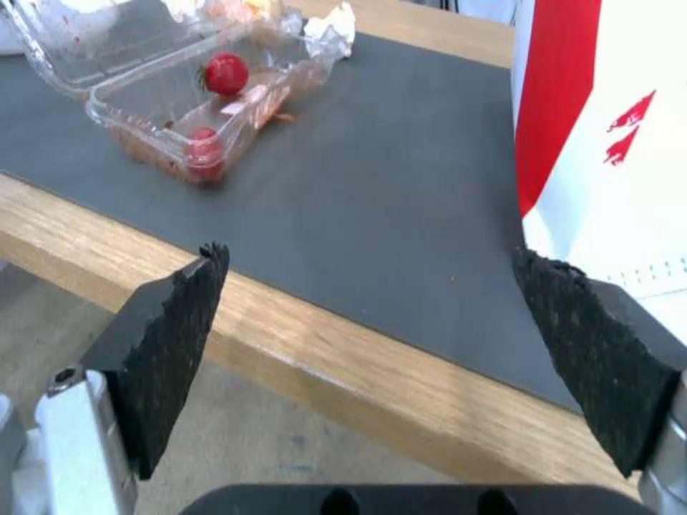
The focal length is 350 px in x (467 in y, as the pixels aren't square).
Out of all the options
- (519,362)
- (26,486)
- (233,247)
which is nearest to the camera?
(26,486)

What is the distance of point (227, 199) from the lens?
23.3cm

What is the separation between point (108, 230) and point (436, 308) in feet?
0.64

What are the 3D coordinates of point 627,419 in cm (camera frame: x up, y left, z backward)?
(-2.8, -6.6, -8.0)

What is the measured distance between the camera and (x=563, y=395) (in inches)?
6.26

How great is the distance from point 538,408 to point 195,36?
415 millimetres

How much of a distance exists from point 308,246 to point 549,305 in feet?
0.46

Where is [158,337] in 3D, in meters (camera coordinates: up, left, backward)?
(-0.016, 0.049, -0.092)

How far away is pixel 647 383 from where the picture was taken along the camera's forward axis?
2.97 inches

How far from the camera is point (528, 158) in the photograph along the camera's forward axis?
0.19 m

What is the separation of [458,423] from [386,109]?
0.25 meters

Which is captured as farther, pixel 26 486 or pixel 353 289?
pixel 353 289

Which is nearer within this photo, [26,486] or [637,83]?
[26,486]

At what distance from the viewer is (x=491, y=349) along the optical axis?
0.17m

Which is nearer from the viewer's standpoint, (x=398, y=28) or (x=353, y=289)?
(x=353, y=289)

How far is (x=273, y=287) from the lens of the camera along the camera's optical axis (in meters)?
0.19

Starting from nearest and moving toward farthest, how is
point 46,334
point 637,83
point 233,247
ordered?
point 637,83
point 233,247
point 46,334

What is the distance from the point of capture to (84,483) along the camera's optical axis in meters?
0.06

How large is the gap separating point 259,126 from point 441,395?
0.676ft

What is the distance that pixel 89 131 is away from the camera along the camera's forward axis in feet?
0.85

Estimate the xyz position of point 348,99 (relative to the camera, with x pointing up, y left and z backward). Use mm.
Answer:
(116, -4, -343)

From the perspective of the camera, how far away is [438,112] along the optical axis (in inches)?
13.95

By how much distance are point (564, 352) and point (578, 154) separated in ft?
0.29
